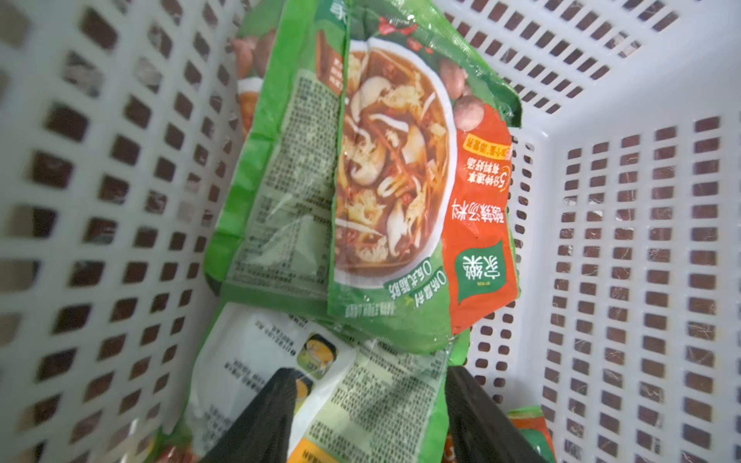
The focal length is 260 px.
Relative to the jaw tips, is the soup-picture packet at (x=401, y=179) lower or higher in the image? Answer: Higher.
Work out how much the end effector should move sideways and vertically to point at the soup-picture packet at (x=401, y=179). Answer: Right 0.015 metres; up 0.053 metres.
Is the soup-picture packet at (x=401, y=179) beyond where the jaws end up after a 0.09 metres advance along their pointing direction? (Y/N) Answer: N.
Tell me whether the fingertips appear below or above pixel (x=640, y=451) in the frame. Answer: Above.
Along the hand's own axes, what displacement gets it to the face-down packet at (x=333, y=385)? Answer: Left 0.017 metres; down 0.029 metres; forward 0.016 metres.
